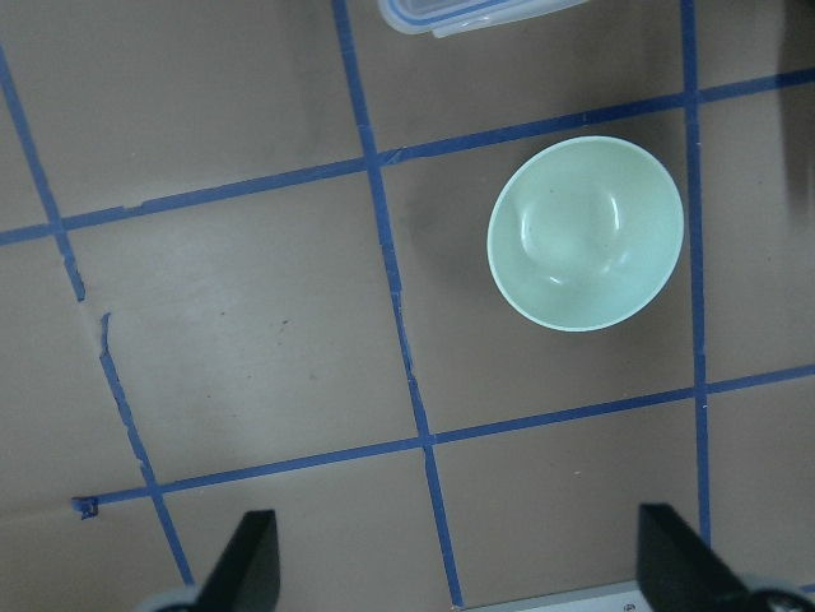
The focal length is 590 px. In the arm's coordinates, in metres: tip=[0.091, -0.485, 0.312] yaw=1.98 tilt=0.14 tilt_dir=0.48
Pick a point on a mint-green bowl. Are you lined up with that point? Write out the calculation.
Mint-green bowl: at (586, 232)
Spot straight below the gripper: (421, 278)
Error right in the image ≈ 0.128 m
Error up in the image ≈ 0.035 m
Image right, in the arm's axes = (cos(yaw), sin(yaw)) = (cos(1.98), sin(1.98)) = (-0.398, 0.917)
Image up, in the arm's axes = (-sin(yaw), cos(yaw)) = (-0.917, -0.398)
Move = error right · image right + error up · image up = 0.128 · (-0.398, 0.917) + 0.035 · (-0.917, -0.398) = (-0.083, 0.103) m
Goal = tip + move = (0.091, -0.485) + (-0.083, 0.103) = (0.008, -0.382) m
Distance to move = √((-0.083)² + 0.103²) = 0.132 m
Lined up (within 0.02 m)? 0.132 ≥ 0.02, so no
